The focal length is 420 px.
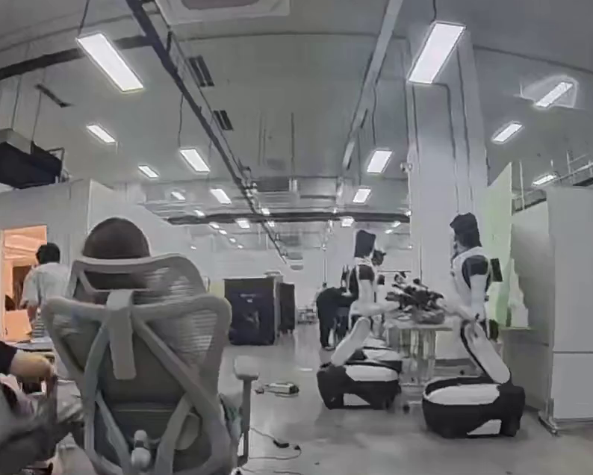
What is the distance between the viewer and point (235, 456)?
4.112 feet

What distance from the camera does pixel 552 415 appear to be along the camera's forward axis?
8.161ft

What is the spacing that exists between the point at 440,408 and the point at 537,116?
6.09 m

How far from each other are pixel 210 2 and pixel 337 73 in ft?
12.98

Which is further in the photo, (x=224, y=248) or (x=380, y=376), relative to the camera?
(x=224, y=248)

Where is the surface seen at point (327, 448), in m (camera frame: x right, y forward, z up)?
(0.190, 2.396, -1.301)

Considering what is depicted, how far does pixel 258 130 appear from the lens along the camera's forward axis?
26.756ft

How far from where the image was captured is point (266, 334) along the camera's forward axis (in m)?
7.32

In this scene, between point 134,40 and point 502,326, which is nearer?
point 502,326

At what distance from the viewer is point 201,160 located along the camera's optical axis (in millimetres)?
7483

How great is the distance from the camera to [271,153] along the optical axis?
8500 millimetres

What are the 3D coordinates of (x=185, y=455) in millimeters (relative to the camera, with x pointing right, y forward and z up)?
(-330, 1084, -618)

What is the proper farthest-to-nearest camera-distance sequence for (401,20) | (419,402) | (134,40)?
(401,20) → (134,40) → (419,402)

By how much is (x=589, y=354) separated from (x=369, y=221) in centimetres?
505.8

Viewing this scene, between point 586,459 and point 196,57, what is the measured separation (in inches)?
278.57

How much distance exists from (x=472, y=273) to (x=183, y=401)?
7.071 feet

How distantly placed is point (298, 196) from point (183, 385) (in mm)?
7196

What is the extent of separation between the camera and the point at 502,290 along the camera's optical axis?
3.12 metres

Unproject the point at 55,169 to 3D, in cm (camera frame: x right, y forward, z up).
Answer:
(-405.4, 653.6, 131.6)

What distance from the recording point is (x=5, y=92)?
6.04 m

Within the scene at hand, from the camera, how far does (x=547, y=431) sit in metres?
2.43

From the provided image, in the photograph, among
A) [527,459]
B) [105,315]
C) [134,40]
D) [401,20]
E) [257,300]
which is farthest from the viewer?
[257,300]

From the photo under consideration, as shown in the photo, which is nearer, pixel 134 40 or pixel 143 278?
pixel 143 278
